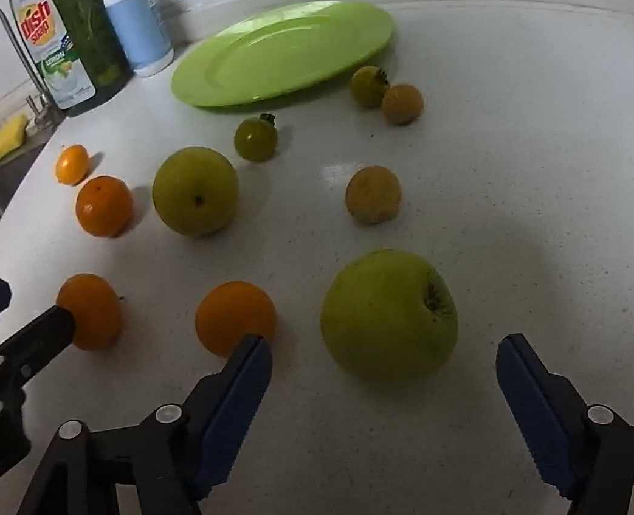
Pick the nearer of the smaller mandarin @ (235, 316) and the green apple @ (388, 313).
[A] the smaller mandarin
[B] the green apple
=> B
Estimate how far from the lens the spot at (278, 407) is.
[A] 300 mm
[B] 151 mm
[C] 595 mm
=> B
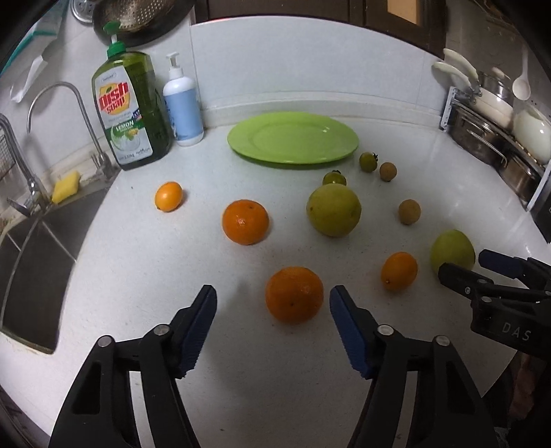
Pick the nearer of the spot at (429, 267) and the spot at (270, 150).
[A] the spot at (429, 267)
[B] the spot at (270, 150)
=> A
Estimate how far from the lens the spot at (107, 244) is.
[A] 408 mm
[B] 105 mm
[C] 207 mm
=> C
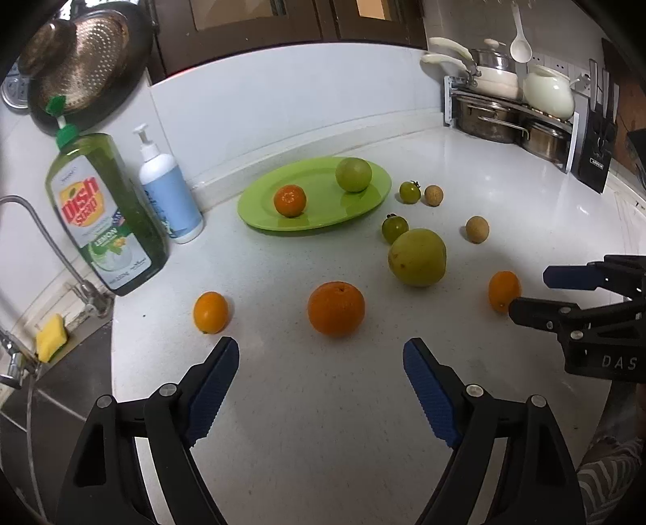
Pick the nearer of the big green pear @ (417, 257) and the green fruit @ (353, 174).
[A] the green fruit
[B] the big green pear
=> B
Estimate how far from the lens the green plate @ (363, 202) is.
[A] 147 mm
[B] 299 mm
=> B
